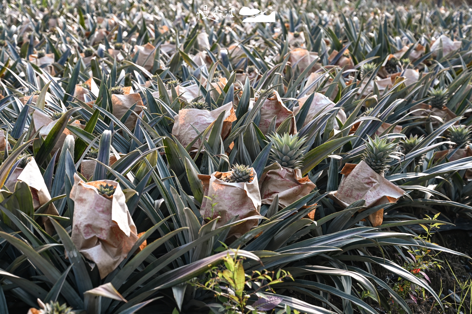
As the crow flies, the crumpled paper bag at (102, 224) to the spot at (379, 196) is 0.89 m.
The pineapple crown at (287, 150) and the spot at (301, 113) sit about 0.43 m from each other.
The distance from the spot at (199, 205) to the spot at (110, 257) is 0.35 m.
